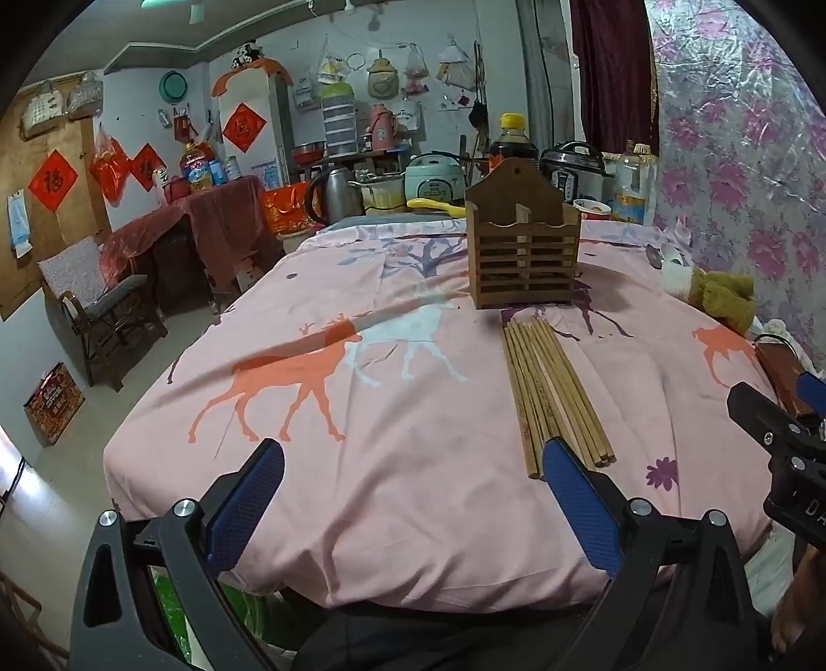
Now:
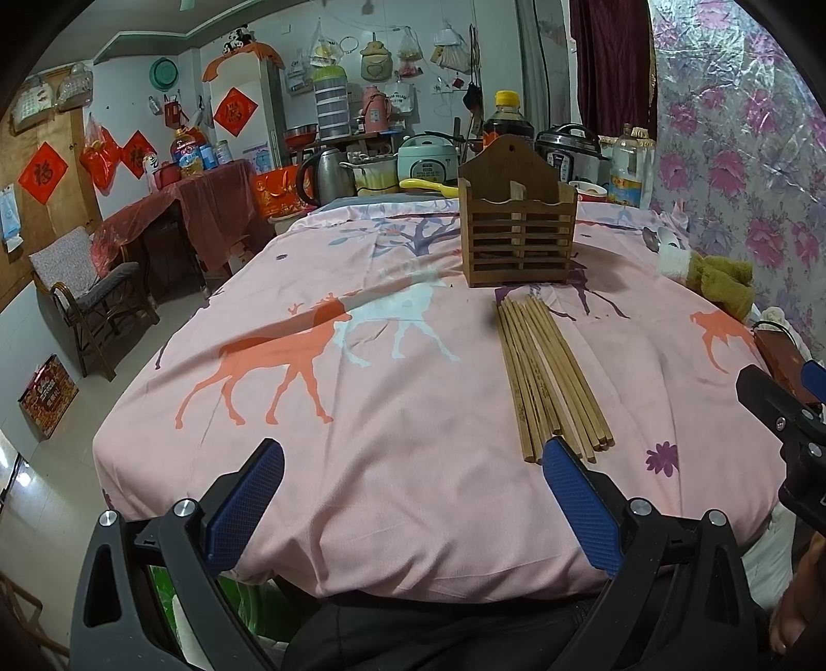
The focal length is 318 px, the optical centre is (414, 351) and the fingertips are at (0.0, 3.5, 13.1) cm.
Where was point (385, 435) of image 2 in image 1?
[396, 452]
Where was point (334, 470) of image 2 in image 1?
[347, 486]
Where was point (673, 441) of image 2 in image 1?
[673, 456]
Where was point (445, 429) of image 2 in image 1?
[454, 446]
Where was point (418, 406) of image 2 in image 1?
[428, 425]
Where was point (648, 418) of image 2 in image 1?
[649, 435]
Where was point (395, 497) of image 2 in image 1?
[405, 512]
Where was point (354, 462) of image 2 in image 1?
[366, 478]
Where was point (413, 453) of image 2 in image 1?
[423, 469]
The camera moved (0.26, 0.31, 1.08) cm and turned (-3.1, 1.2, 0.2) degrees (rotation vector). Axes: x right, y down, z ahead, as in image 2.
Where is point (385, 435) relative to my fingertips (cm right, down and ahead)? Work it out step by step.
Match in image 1: (396, 452)
Lens distortion: small
With the camera's turn undone = (396, 452) rotated by (3.1, -1.2, -0.2) degrees = (390, 434)
Parallax in x = 390 - 385 = 5 px, too small to triangulate
Depth by eye ≈ 23.6 cm
Right of the camera ≈ -2.2 cm
Down from the camera ≈ 6.4 cm
From the fingertips = (right, down, depth) - fingertips = (-2.2, 6.4, 23.6) - (0.0, 3.5, 13.1) = (-2.2, 2.9, 10.5) cm
Would the fingertips close on that exact spot? no
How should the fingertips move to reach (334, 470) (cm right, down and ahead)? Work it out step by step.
Match in image 1: (347, 486)
Lens distortion: small
With the camera's turn undone = (347, 486) rotated by (3.1, -1.2, -0.2) degrees = (342, 467)
Parallax in x = 342 - 334 = 8 px, too small to triangulate
Depth by eye ≈ 21.1 cm
Right of the camera ≈ -5.7 cm
Down from the camera ≈ 8.5 cm
From the fingertips = (right, down, depth) - fingertips = (-5.7, 8.5, 21.1) - (0.0, 3.5, 13.1) = (-5.7, 5.0, 8.0) cm
Would the fingertips close on that exact spot? no
